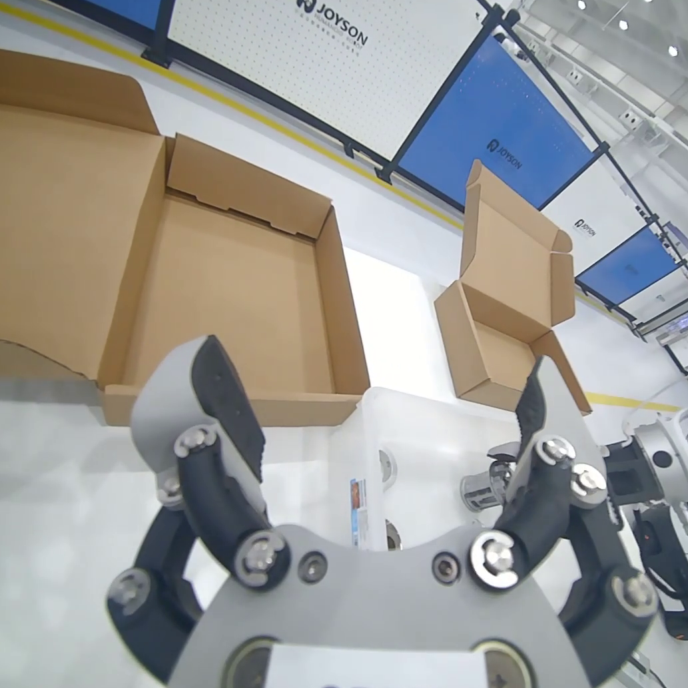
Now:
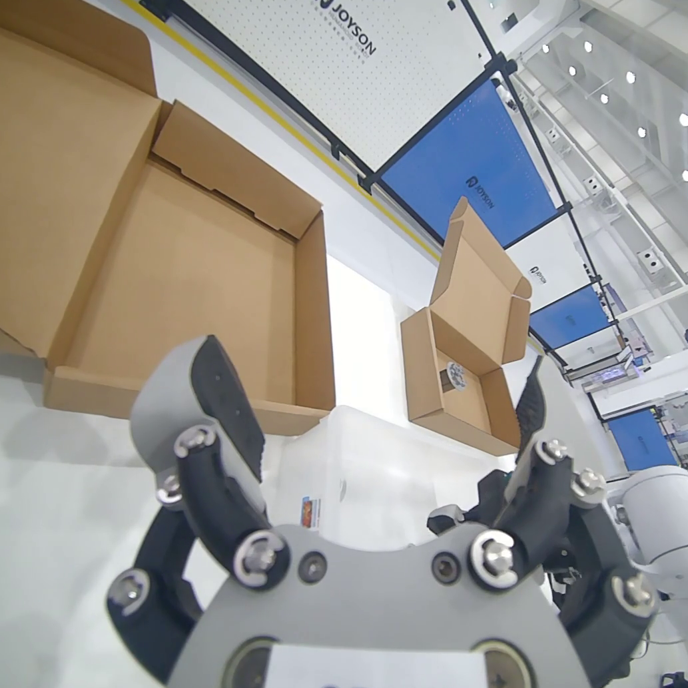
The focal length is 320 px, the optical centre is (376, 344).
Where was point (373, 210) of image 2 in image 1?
[395, 198]
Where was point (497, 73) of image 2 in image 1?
[498, 28]
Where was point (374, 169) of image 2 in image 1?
[390, 158]
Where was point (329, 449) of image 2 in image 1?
[365, 431]
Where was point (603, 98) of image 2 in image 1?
[622, 25]
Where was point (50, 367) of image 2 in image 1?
[101, 387]
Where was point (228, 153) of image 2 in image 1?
[232, 171]
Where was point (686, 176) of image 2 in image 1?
out of view
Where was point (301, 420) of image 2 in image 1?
[335, 407]
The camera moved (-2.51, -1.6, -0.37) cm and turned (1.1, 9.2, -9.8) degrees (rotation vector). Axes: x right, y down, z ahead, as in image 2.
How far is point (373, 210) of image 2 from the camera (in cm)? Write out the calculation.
Same point in image 1: (395, 198)
Lens distortion: small
Without the rotation = (395, 198) rotated by (-1.1, -9.2, 9.8) degrees = (368, 207)
Parallax in x = 368 - 373 = -5 px, too small to triangulate
Depth: about 236.0 cm
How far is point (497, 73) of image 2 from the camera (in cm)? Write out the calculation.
Same point in image 1: (498, 28)
Lens distortion: too large to triangulate
Depth: about 179.7 cm
